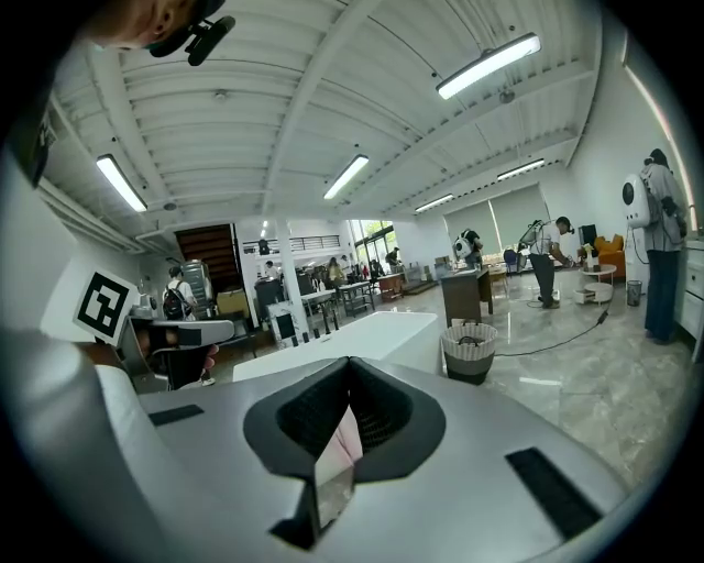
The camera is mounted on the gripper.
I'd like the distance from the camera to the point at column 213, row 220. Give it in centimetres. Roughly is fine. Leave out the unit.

262

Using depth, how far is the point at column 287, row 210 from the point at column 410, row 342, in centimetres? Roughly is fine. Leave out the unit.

372

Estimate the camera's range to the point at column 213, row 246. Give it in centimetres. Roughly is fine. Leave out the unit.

336

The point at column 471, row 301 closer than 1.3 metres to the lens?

no

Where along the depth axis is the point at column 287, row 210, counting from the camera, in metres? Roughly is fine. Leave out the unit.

3.53

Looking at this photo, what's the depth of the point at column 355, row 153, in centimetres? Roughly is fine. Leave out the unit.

228

